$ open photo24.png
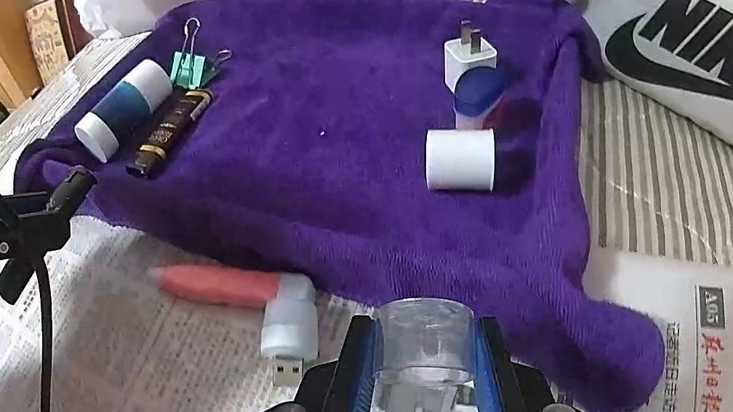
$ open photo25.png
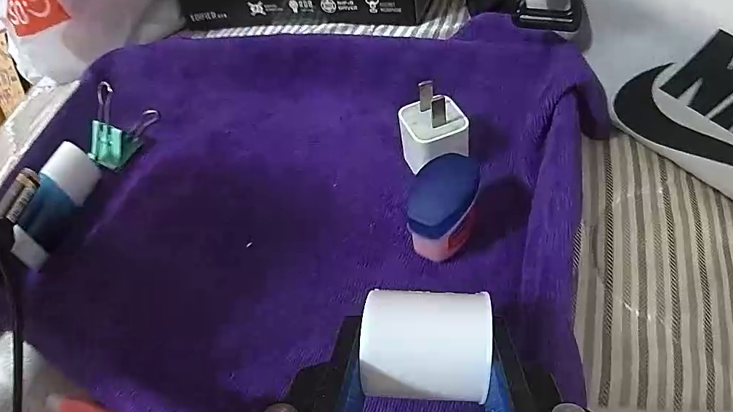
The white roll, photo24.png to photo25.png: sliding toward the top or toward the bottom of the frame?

toward the bottom

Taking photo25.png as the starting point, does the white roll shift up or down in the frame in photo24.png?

up

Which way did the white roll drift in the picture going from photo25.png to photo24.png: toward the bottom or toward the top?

toward the top

